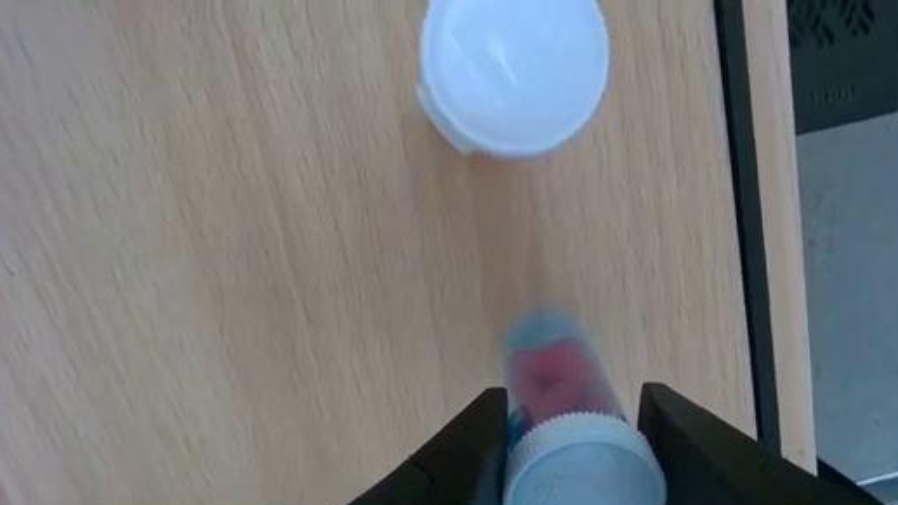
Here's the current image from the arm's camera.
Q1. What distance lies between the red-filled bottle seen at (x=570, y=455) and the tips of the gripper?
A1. approx. 24 mm

